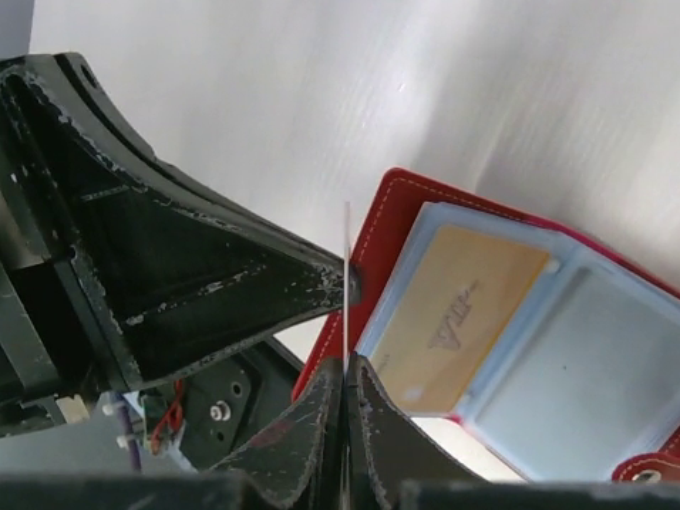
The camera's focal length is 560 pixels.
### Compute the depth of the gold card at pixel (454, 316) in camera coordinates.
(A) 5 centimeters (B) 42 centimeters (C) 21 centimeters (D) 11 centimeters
(C) 21 centimeters

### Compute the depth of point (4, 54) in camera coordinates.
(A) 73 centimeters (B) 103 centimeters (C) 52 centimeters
(C) 52 centimeters

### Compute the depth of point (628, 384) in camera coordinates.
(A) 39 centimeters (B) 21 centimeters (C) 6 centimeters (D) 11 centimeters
(B) 21 centimeters

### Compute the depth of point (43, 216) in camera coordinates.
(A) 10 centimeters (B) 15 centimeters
(B) 15 centimeters

